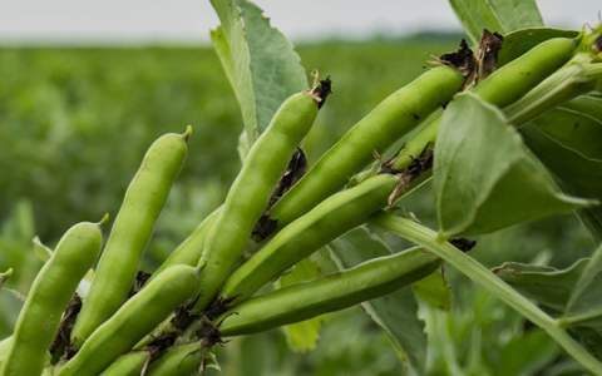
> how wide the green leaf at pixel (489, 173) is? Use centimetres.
4.8 centimeters
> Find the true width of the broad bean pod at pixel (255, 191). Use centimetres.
1.5 centimeters
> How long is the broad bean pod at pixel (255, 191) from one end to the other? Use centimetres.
9.6 centimeters
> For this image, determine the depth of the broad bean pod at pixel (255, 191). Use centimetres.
61.2 centimeters
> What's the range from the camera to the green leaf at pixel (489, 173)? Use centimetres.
55.9 centimeters
